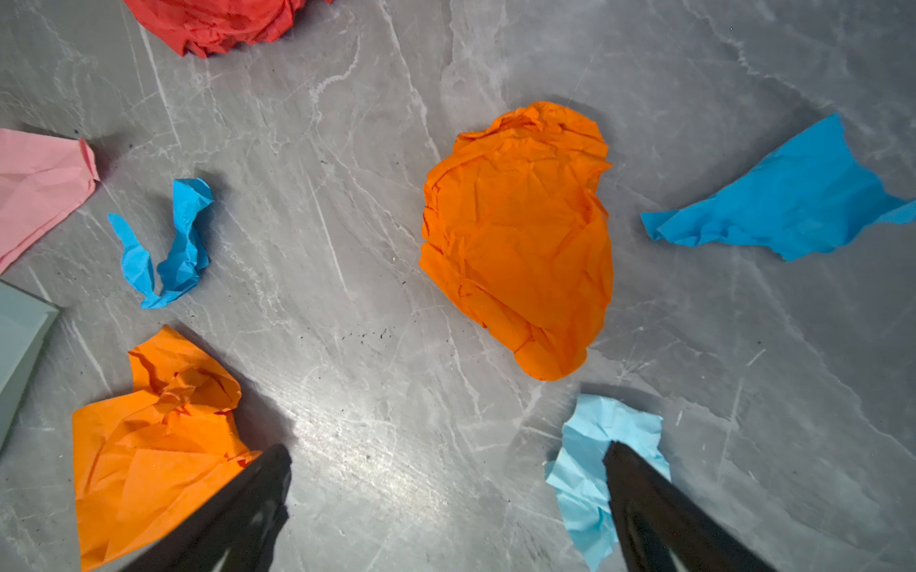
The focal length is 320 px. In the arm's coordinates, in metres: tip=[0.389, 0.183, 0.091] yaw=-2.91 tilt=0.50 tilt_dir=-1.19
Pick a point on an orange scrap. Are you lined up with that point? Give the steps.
Orange scrap: pixel (516, 249)
Going straight down, the gripper lands at: (455, 382)
Gap right in the image ≈ 0.028 m
Gap up in the image ≈ 0.064 m
Image right, in the arm's axes = (cos(yaw), sin(yaw)) = (cos(-2.91), sin(-2.91)) = (-0.973, -0.230)
Image up, in the arm's axes = (-sin(yaw), cos(yaw)) = (0.230, -0.973)
Move = gap right · image right + gap up · image up = 0.028 · (-0.973, -0.230) + 0.064 · (0.230, -0.973) = (-0.013, -0.069) m
Goal = tip + move = (0.389, 0.183) + (-0.013, -0.069) = (0.376, 0.114) m
Length of the move = √((-0.013)² + (-0.069)²) = 0.070 m
Lined up (within 0.02 m)? 0.070 ≥ 0.02, so no
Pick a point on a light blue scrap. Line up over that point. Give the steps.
Light blue scrap: pixel (602, 422)
Going straight down, the gripper lands at: (455, 382)
Gap right in the image ≈ 0.072 m
Gap up in the image ≈ -0.015 m
Image right, in the arm's axes = (cos(yaw), sin(yaw)) = (cos(-2.91), sin(-2.91)) = (-0.973, -0.230)
Image up, in the arm's axes = (-sin(yaw), cos(yaw)) = (0.230, -0.973)
Move = gap right · image right + gap up · image up = 0.072 · (-0.973, -0.230) + (-0.015) · (0.230, -0.973) = (-0.074, -0.002) m
Goal = tip + move = (0.389, 0.183) + (-0.074, -0.002) = (0.315, 0.181) m
Length of the move = √((-0.074)² + (-0.002)²) = 0.074 m
Already lined up (within 0.02 m)? 0.074 ≥ 0.02, so no
